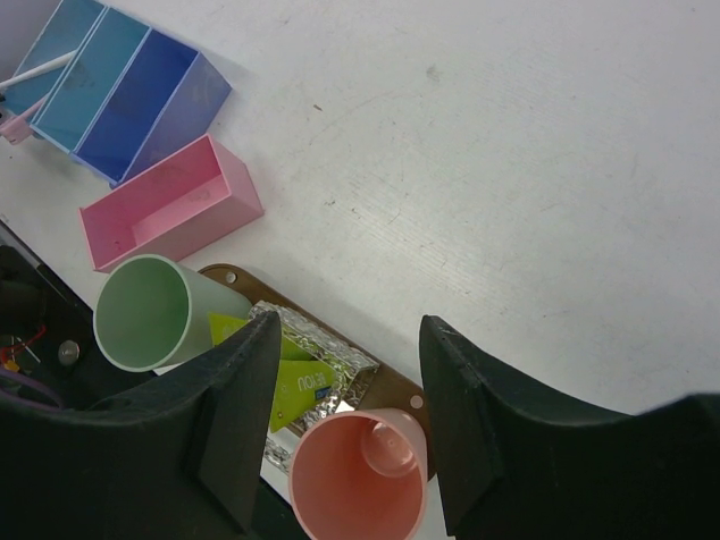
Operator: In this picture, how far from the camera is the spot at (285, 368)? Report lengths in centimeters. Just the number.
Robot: 30.1
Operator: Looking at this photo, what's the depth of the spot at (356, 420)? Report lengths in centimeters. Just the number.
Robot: 35.7
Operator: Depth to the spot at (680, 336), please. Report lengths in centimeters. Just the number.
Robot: 37.6
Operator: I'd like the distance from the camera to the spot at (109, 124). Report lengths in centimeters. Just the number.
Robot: 49.6
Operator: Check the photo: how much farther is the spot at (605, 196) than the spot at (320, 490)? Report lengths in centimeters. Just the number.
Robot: 10.5
